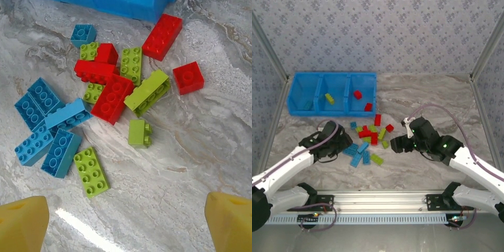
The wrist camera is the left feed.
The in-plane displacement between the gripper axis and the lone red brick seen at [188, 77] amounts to 0.08 m right and 0.02 m up.
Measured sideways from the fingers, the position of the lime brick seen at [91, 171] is 0.04 m left.
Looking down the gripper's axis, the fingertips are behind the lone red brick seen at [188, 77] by 0.19 m.
